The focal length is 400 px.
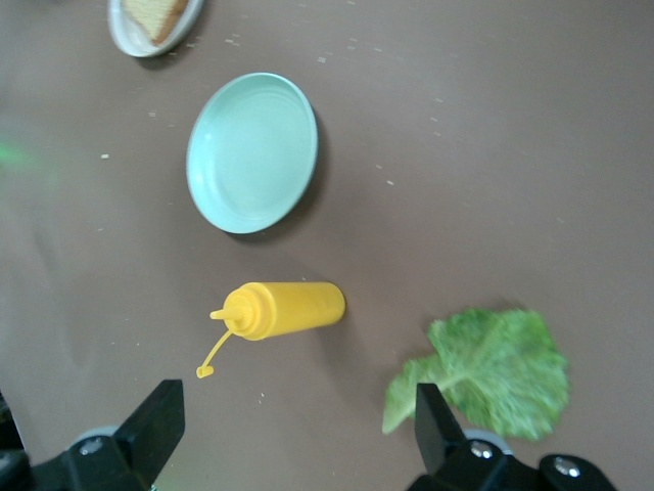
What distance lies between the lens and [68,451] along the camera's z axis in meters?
0.103

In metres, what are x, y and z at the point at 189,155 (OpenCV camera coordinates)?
(-0.187, -0.122, 0.527)

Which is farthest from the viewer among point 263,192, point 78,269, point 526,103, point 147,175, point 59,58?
point 59,58

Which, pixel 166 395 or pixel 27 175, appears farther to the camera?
pixel 27 175

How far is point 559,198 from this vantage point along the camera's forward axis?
0.344 metres

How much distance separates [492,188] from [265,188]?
0.263 m

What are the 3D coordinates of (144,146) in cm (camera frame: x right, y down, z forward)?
(-28.9, -15.7, 61.4)

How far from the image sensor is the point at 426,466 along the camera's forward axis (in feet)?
0.425

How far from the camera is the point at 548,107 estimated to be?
0.353 meters

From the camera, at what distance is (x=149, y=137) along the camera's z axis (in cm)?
61.0

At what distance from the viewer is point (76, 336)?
668 mm

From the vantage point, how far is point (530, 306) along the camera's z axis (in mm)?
349

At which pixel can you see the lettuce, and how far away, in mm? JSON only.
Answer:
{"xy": [491, 372], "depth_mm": 343}

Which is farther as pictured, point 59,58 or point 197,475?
point 59,58

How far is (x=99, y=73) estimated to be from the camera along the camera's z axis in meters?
0.684

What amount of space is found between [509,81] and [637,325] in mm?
239

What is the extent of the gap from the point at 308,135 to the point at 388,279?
0.629 ft

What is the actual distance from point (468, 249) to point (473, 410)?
14.9 centimetres
